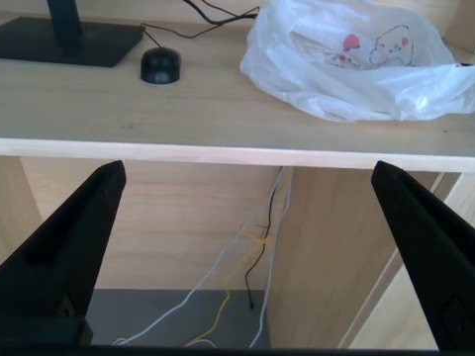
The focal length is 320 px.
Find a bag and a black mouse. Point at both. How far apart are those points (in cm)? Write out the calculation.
Bag: pixel (349, 57), depth ≈ 55.1 cm
Black mouse: pixel (160, 58), depth ≈ 43.0 cm
Gap in the image plane ≈ 30.5 cm
Depth gap = 55.1 - 43.0 = 12.1 cm
Total distance = √(gap in the image plane² + depth gap²) = √(30.5² + 12.1²) = 32.8 cm
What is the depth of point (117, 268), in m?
1.194
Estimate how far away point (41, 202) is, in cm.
99.4
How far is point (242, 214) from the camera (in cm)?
104.0
